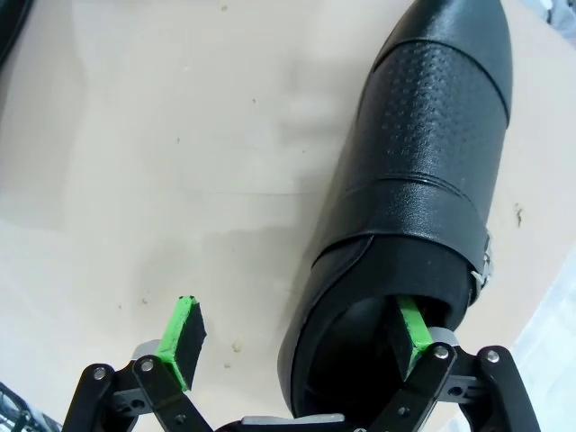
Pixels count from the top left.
Operator: How far away does the black shoe at pixel (423, 162) sit from the point where this was shot? Report lengths in cm. Answer in JSON.
Robot: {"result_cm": 12}
Operator: How far away does point (244, 183) sit from the point where this was shot? Report lengths in cm. Answer in JSON.
Robot: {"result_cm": 19}
Operator: How far away does point (364, 268) sit from the point where this was shot? Report lengths in cm. Answer in JSON.
Robot: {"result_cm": 11}
Operator: How far away does point (377, 77) sit from the point where this was shot? Report lengths in cm. Answer in JSON.
Robot: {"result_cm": 14}
